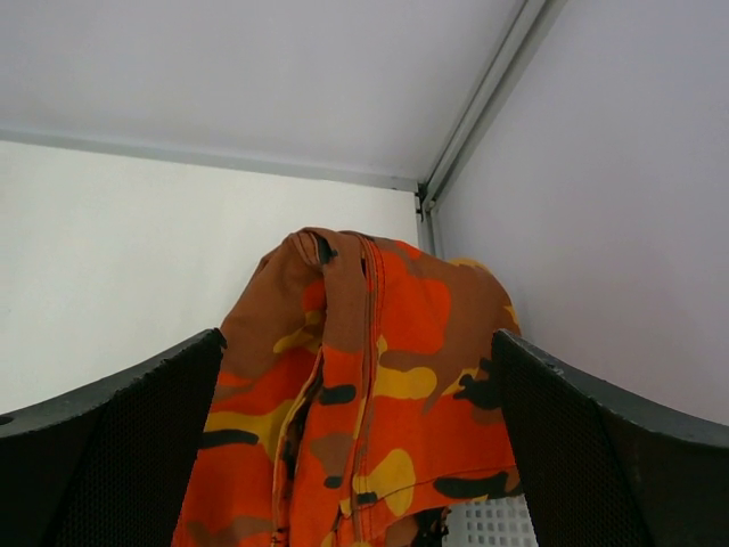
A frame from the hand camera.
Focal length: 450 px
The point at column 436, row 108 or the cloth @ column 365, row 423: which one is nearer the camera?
cloth @ column 365, row 423

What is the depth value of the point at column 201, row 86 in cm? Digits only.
49.4

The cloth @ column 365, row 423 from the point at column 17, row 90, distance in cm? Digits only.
52.5

